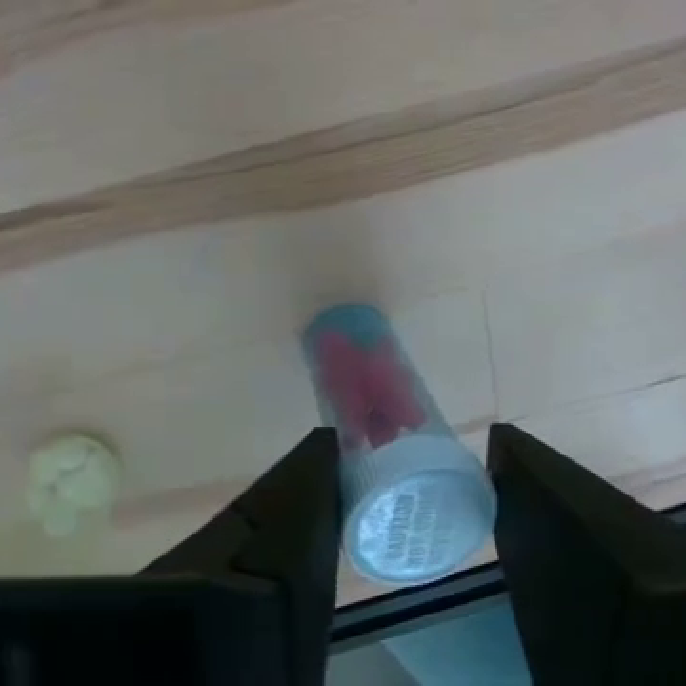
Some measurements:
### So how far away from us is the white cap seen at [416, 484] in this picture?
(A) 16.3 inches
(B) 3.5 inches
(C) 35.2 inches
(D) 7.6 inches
(B) 3.5 inches

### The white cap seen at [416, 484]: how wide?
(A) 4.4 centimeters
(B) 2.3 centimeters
(B) 2.3 centimeters

